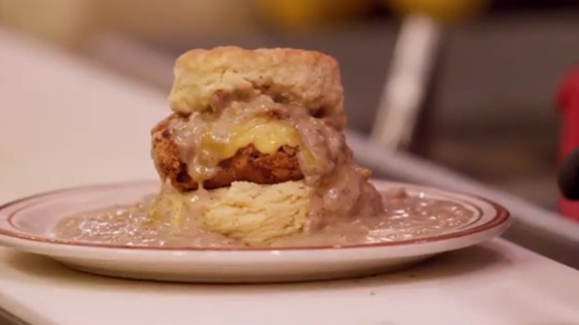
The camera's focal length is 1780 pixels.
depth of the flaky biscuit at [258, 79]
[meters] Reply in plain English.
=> The distance between the lens and the flaky biscuit at [258, 79] is 0.88 m.
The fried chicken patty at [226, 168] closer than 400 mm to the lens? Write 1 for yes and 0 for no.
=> 0
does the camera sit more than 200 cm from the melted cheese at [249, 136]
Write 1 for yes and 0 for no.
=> 0
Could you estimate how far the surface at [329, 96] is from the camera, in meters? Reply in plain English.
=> From where the picture was taken, the surface at [329, 96] is about 0.89 m away.
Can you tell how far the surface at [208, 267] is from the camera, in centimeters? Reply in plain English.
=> The depth of the surface at [208, 267] is 82 cm.
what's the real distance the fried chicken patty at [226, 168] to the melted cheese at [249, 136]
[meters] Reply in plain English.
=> The Euclidean distance from the fried chicken patty at [226, 168] to the melted cheese at [249, 136] measures 0.02 m.
